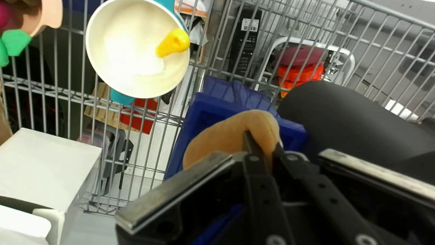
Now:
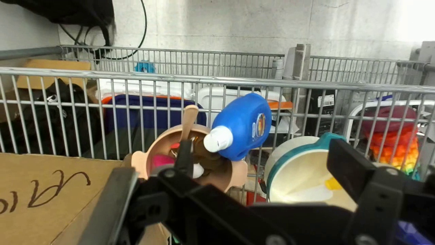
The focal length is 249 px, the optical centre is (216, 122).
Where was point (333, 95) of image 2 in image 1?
[258, 20]
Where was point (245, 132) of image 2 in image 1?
out of view
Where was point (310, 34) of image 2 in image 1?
out of view
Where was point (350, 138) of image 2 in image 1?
[266, 71]
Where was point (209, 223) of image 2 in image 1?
on the gripper
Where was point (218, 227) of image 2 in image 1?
on the gripper
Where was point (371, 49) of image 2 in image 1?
out of view
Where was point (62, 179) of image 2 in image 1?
out of view
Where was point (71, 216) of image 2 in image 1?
out of view
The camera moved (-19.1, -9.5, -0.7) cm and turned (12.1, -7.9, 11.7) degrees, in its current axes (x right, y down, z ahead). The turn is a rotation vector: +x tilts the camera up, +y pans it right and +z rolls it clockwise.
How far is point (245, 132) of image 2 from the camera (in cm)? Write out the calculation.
In image 1: out of view, so can't triangulate
Depth ≈ 27.5 cm
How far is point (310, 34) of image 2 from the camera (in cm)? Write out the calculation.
In image 1: out of view, so can't triangulate
Depth ≈ 100.7 cm
